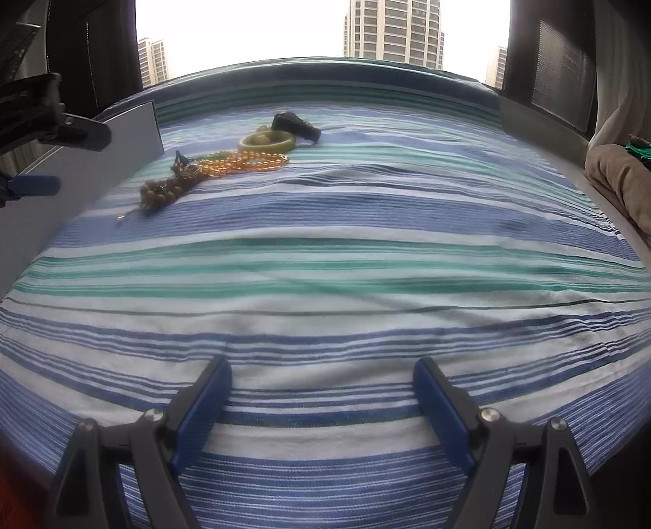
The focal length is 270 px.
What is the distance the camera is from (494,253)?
175mm

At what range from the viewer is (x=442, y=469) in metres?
0.076

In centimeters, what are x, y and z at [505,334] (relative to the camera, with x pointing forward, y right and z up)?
(12.4, 10.3, -3.8)

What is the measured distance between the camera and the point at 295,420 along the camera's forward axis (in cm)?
9.5

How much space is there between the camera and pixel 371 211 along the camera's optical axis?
0.208 meters

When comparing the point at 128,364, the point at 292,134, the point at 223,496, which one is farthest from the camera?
the point at 292,134

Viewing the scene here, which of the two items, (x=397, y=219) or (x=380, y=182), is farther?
(x=380, y=182)

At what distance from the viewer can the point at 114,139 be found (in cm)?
26.1

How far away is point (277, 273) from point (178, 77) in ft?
2.861

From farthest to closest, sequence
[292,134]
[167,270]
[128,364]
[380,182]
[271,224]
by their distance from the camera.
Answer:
[292,134]
[380,182]
[271,224]
[167,270]
[128,364]

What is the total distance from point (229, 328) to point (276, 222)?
0.094 m

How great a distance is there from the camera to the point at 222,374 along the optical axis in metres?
0.096

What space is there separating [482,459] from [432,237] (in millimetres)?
159

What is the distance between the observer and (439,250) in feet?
0.575

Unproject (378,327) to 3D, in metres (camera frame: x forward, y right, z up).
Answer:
(0.129, 0.026, -0.032)

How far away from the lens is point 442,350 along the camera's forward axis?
11.9 centimetres

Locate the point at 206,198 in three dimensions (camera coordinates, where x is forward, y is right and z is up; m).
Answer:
(0.229, -0.111, 0.064)

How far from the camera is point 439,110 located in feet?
1.916

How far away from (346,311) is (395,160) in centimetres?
22.4

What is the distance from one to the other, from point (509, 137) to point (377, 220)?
1.927 feet

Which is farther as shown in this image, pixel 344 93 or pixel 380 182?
pixel 344 93

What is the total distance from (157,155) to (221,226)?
29.0 centimetres
